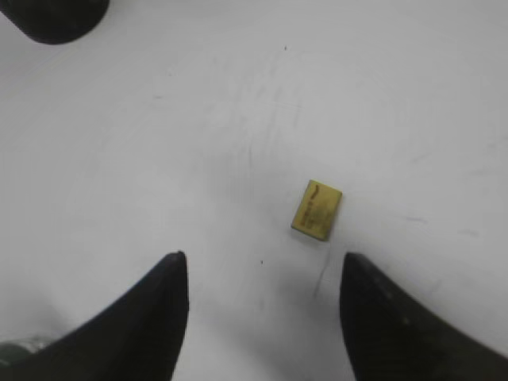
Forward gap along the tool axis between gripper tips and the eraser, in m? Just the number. 0.107
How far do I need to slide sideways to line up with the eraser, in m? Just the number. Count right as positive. 0.034
